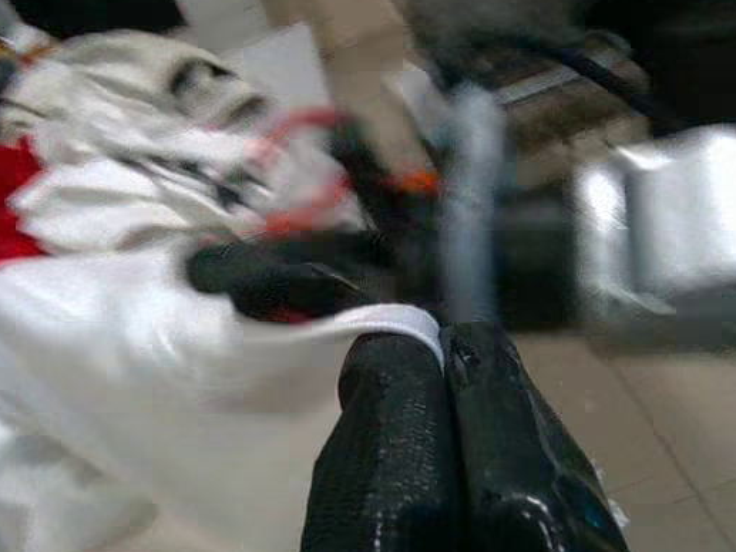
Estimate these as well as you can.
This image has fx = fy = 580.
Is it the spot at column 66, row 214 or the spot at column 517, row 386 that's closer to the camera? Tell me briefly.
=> The spot at column 517, row 386, it seems.
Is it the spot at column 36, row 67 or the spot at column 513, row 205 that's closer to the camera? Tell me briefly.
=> The spot at column 513, row 205, it seems.
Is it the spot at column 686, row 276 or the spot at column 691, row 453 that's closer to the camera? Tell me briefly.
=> The spot at column 686, row 276, it seems.
